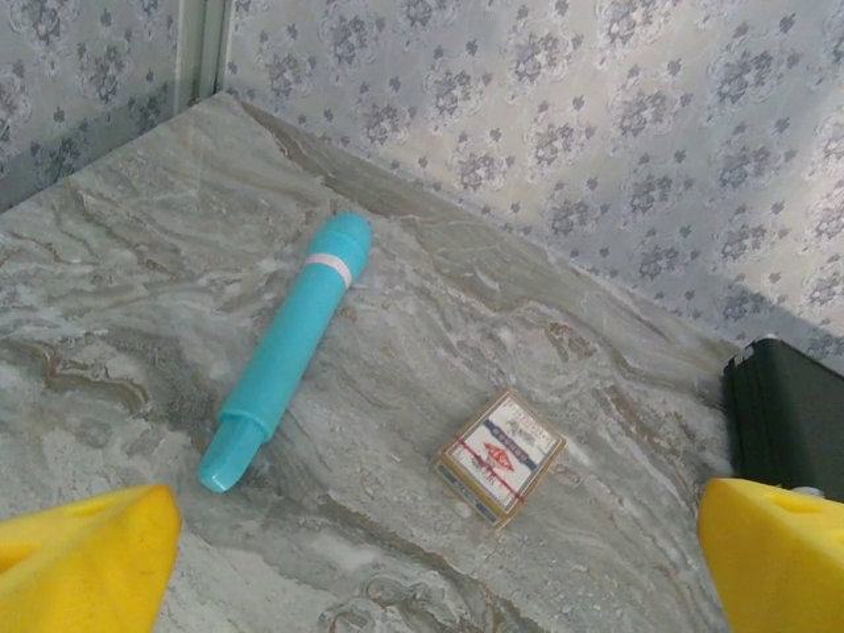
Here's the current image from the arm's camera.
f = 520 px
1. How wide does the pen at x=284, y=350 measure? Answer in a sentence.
The true width of the pen at x=284, y=350 is 3.2cm.
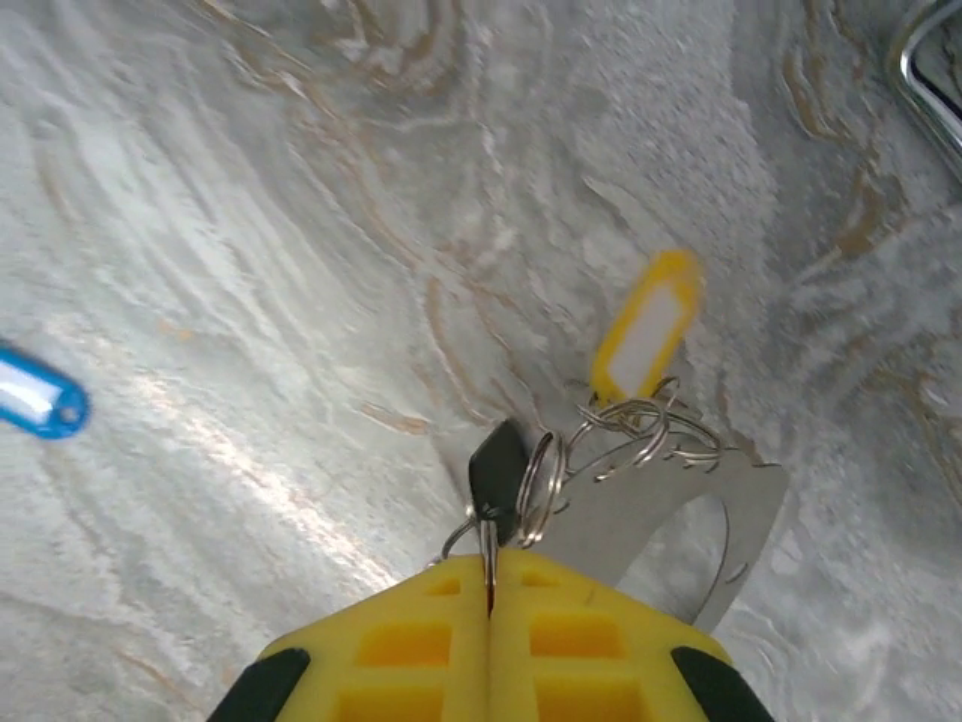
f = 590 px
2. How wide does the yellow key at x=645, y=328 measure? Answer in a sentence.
The true width of the yellow key at x=645, y=328 is 2.3cm.
